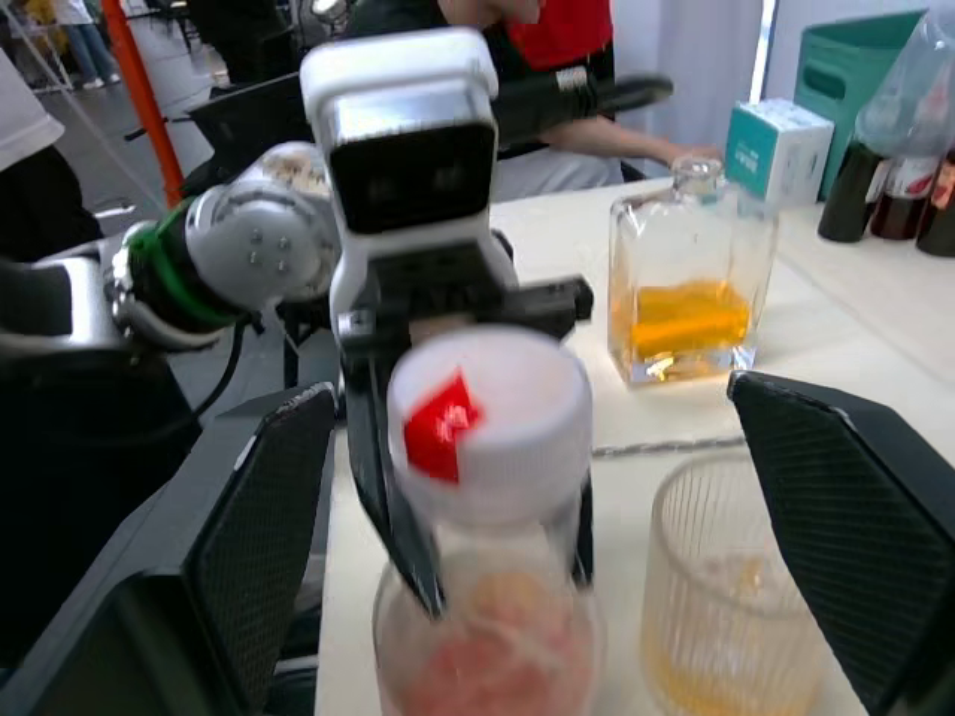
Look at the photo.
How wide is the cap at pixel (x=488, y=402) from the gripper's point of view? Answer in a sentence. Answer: To grasp the cap at pixel (x=488, y=402), the gripper must open about 3.3cm.
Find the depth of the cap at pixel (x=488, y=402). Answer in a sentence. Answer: The image puts the cap at pixel (x=488, y=402) at a depth of 9.3cm.
